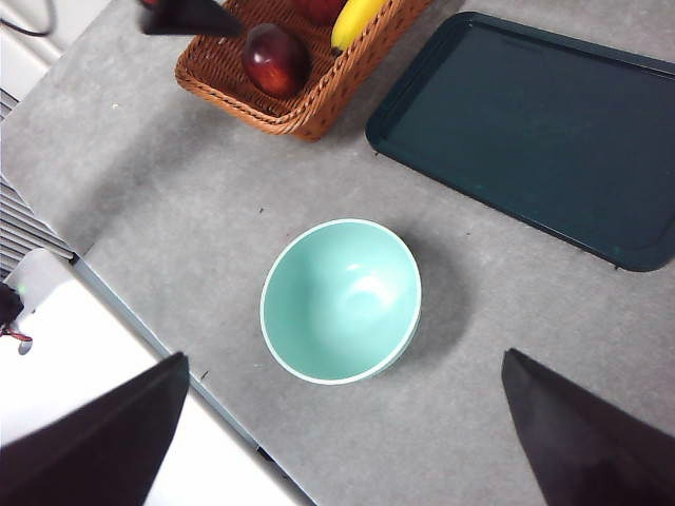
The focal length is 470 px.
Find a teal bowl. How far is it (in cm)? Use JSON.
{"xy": [341, 300], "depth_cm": 38.8}
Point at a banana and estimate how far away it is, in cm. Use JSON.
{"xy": [343, 37], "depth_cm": 44.0}
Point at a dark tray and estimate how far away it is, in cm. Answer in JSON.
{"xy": [550, 127], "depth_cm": 38.0}
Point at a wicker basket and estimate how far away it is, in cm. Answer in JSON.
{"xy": [209, 71], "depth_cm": 50.9}
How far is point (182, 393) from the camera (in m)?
0.120
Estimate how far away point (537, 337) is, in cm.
32.6
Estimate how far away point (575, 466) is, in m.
0.091
